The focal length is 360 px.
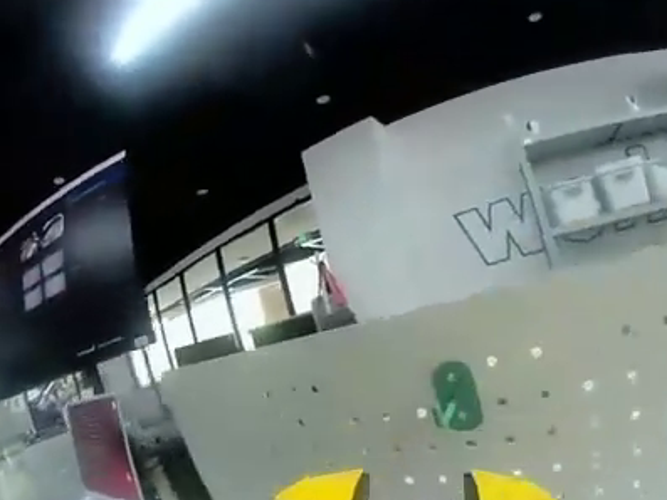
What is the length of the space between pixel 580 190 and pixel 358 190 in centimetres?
169.9

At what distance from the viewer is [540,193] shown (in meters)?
1.729

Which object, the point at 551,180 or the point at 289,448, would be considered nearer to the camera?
the point at 289,448

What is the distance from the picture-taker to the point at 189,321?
207.16 inches

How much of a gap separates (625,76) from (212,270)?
209.53 inches

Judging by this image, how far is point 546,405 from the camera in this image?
0.156 metres

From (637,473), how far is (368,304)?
8.763ft

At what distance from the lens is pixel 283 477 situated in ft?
0.885

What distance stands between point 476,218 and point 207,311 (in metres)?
4.052

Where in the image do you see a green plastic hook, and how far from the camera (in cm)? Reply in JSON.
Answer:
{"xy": [456, 395], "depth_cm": 18.6}

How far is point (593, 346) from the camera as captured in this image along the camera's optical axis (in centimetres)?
14.4

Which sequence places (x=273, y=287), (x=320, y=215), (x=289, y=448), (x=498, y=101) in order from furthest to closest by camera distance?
(x=273, y=287), (x=320, y=215), (x=498, y=101), (x=289, y=448)

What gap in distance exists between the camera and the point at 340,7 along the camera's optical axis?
1.762 metres

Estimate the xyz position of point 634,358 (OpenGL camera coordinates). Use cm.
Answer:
(15.5, -5.2, -13.0)

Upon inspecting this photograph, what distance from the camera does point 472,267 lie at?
2544mm

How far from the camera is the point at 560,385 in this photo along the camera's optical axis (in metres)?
0.153

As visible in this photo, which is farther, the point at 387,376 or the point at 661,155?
the point at 661,155

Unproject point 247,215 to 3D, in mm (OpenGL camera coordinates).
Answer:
(-1093, 452, -4425)
